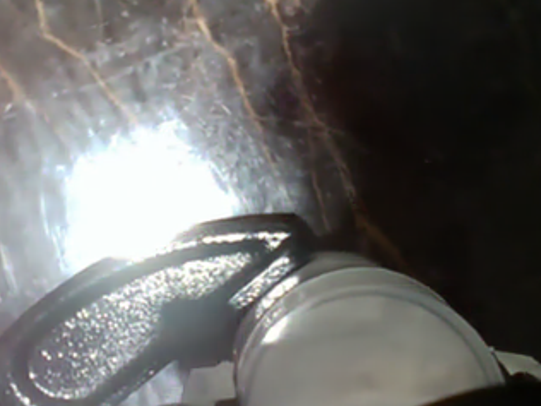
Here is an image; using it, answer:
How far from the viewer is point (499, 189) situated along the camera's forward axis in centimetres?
26.4

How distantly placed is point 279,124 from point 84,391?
10.8 centimetres

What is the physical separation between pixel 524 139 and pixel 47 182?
0.160m

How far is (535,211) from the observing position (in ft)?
0.869

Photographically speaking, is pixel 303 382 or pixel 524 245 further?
pixel 524 245

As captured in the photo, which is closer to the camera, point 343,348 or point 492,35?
point 343,348

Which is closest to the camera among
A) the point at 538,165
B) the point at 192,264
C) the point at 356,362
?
the point at 356,362

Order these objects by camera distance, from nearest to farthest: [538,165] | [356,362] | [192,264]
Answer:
[356,362], [192,264], [538,165]

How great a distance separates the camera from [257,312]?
0.766 feet

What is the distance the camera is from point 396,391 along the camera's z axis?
0.197 meters

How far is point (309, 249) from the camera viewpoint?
0.819ft

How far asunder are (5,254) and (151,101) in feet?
0.235

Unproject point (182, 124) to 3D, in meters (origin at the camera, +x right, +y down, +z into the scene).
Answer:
(-0.030, -0.026, 0.258)

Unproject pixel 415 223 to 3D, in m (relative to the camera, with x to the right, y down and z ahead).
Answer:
(0.048, 0.007, 0.263)

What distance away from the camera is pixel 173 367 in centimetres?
25.9

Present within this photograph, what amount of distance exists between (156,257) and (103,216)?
2.8 cm

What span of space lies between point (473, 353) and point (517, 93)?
0.105 meters

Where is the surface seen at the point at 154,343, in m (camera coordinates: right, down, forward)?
(-0.037, 0.045, 0.246)

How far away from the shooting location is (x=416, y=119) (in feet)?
0.859

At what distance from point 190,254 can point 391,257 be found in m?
0.069

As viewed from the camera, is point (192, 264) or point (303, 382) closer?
point (303, 382)

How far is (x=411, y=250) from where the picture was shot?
0.264m

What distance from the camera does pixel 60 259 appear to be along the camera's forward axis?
25.9cm
